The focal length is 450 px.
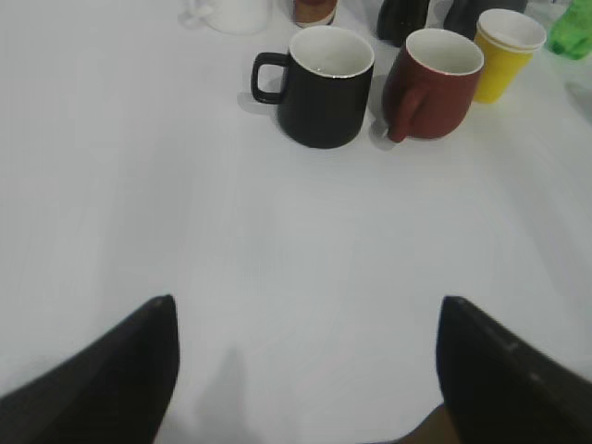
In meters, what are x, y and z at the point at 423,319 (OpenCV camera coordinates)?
(0.096, 0.086, 0.347)

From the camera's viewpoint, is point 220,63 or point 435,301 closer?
point 435,301

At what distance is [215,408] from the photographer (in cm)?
29.3

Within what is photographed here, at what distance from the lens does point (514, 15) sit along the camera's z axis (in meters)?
0.508

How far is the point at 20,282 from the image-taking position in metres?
0.332

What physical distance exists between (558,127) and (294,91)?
0.313m

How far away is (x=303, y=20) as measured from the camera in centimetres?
58.0

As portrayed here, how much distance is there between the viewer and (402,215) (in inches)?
16.15

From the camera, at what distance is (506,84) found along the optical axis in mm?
513

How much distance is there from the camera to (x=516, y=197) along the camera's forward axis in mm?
439

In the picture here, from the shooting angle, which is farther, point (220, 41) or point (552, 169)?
point (220, 41)

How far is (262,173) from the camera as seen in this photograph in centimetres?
42.3

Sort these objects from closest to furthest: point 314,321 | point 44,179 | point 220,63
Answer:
point 314,321
point 44,179
point 220,63

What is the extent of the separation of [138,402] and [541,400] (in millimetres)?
76

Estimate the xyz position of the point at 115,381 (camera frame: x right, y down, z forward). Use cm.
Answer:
(-3.3, 3.2, 8.4)

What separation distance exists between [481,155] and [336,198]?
17.1 centimetres

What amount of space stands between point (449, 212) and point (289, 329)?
0.618ft
